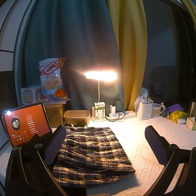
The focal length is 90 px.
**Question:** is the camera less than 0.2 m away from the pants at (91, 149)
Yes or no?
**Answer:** no

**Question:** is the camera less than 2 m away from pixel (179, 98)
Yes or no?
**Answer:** yes

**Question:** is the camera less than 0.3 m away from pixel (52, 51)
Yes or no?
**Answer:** no

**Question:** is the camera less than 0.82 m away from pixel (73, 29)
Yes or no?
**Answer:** yes

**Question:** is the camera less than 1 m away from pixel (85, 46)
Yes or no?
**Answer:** yes

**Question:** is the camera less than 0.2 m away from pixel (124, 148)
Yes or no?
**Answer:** no

